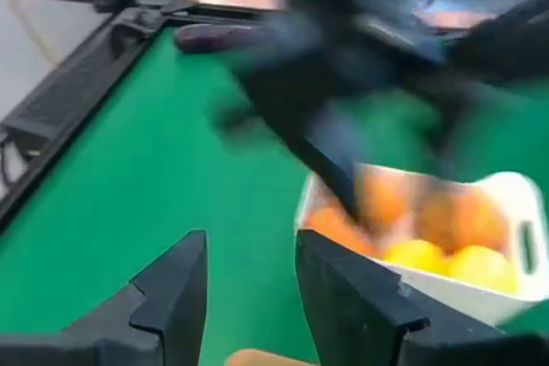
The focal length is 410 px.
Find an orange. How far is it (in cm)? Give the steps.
Location: (328, 220)
Edges: (313, 213), (369, 242)
Size in the image = sqrt((369 - 313)**2 + (242 - 213)**2) = 63 px
True size ~ 5.7 cm
Depth = focal length * true size / size in the image = 410 * 5.7 / 63 = 37.1 cm
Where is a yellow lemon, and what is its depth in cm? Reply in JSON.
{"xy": [482, 268], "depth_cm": 34.6}
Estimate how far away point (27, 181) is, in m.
0.499
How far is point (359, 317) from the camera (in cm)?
7.1
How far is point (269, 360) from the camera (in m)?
0.291
